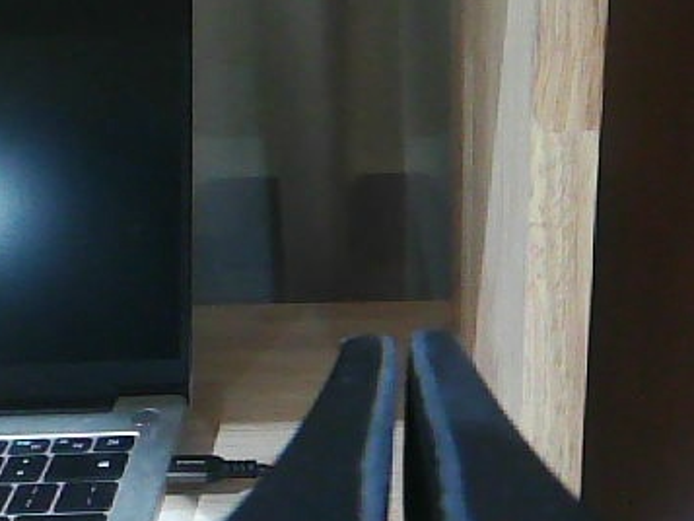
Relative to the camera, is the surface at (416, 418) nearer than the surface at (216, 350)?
yes
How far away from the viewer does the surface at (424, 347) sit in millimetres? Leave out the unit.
111
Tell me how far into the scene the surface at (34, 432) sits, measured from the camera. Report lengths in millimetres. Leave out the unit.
459
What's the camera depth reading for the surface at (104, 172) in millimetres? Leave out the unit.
486
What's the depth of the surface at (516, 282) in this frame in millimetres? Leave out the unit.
260
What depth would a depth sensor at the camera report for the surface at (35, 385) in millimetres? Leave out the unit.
485
